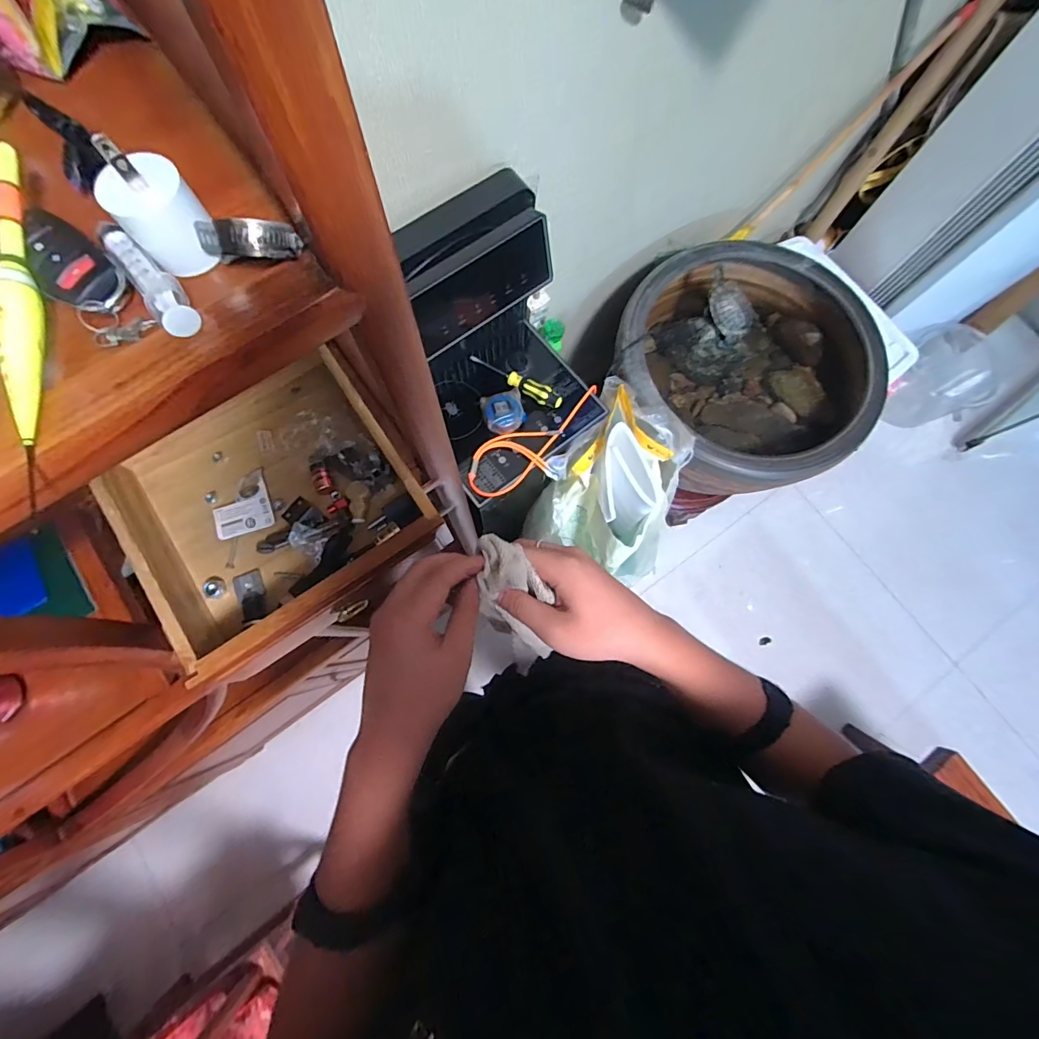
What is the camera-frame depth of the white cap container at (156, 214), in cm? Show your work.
Edge pixels: (107, 164), (212, 269)
Physical span parallel to the image plane: about 6.8 cm
Span in pixels = sqrt((212 - 107)^2 + (269 - 164)^2) = 148 px
Focal length: about 450 px
Depth = focal length * physical span / span in pixels = 450 * 6.8 / 148 = 20.7 cm
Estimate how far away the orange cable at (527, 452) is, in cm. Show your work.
Edge pixels: (471, 459), (595, 394)
Physical span parallel to the image plane: about 27.2 cm
Span in pixels = sqrt((595 - 471)^2 + (459 - 394)^2) = 140 px
Depth = focal length * physical span / span in pixels = 450 * 27.2 / 140 = 87.4 cm
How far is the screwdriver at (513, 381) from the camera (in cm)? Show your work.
Edge pixels: (469, 360), (563, 400)
Physical span parallel to the image plane: about 20.0 cm
Span in pixels = sqrt((563 - 469)^2 + (400 - 360)^2) = 102 px
Depth = focal length * physical span / span in pixels = 450 * 20.0 / 102 = 88.2 cm
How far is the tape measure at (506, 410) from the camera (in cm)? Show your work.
Edge pixels: (483, 419), (523, 406)
Physical span parallel to the image plane: about 8.0 cm
Span in pixels = sqrt((523 - 483)^2 + (419 - 406)^2) = 42 px
Depth = focal length * physical span / span in pixels = 450 * 8.0 / 42 = 85.7 cm
